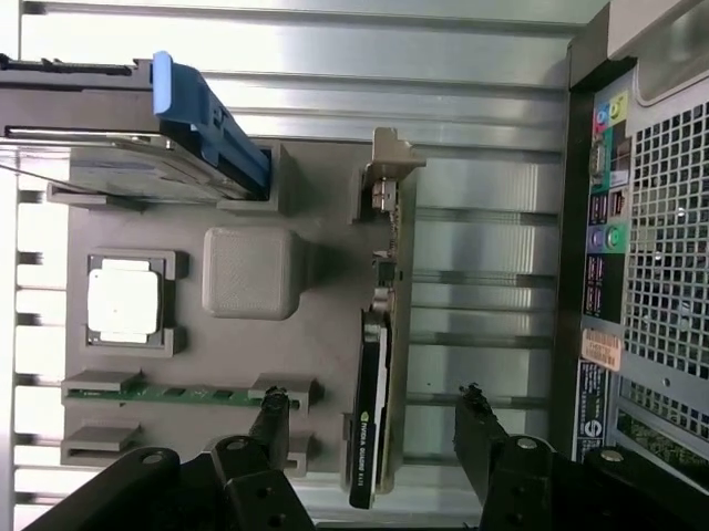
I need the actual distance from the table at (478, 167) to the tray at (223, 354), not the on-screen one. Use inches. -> 7.9 inches or so.
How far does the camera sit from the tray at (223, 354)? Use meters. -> Its depth is about 0.276 meters.
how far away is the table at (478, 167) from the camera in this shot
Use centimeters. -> Estimated at 27.7 centimeters.
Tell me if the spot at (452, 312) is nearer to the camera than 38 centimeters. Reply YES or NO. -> YES
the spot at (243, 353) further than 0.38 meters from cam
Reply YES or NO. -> NO
